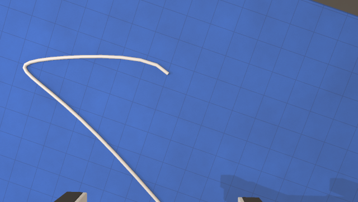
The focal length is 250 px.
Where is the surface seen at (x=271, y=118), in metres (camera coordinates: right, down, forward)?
(0.102, 0.019, 0.280)

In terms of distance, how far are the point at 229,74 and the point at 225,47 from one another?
0.03 meters

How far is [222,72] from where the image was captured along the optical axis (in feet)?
0.91

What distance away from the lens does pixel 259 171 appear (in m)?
0.28

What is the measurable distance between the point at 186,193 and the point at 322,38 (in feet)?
0.74

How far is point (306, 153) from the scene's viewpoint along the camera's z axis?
11.09 inches

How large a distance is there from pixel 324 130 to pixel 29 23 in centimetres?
34.6

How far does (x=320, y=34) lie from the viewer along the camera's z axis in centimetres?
27.2

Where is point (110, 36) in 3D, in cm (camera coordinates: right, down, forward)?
(-7.5, -7.0, 27.8)

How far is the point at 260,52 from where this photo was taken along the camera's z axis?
0.902ft

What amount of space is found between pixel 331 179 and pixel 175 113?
189mm

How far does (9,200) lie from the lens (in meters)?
0.29

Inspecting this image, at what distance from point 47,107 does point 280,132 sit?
0.26 m

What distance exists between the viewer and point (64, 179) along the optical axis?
29.1 cm

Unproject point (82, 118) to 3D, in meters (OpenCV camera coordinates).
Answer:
(-0.109, 0.019, 0.284)

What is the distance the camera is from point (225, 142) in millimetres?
283

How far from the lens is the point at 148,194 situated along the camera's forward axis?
290mm

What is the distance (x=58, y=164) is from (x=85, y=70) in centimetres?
11.2
